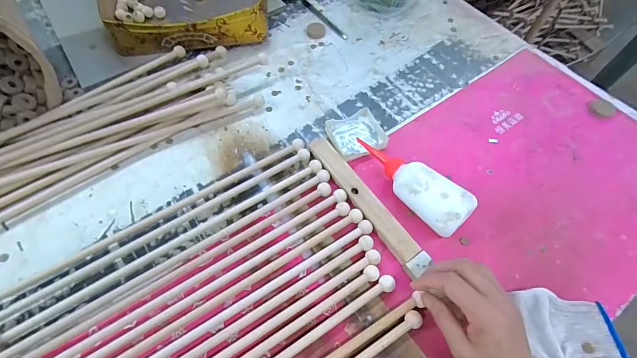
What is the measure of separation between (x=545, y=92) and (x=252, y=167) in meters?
0.500

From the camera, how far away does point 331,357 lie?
36.5cm

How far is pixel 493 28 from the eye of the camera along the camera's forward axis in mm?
645

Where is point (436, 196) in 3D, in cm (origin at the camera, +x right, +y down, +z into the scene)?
(14.3, 2.1, 40.8)

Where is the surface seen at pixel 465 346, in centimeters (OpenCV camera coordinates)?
(13.8, 15.6, 31.4)

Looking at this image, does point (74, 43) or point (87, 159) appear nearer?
point (87, 159)

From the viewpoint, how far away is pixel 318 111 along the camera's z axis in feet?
1.786

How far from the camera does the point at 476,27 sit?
646 mm

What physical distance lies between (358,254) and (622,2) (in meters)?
1.683

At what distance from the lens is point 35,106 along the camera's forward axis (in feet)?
1.543

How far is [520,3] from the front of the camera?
3.465 ft

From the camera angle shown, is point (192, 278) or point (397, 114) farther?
point (397, 114)

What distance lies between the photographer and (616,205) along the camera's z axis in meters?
0.460

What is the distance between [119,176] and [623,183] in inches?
28.45

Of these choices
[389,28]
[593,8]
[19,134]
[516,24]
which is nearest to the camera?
[19,134]

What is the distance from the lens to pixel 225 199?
461 mm

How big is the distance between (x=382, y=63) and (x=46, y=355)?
0.613 metres

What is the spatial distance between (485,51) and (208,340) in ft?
2.102

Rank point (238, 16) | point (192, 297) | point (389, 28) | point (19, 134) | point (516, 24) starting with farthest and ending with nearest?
point (516, 24)
point (389, 28)
point (238, 16)
point (19, 134)
point (192, 297)

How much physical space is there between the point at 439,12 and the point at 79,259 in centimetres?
73.0

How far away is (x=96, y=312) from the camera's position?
1.264 feet

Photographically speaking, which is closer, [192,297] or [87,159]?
[192,297]

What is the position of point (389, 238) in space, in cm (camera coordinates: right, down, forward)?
(8.9, 7.4, 42.2)
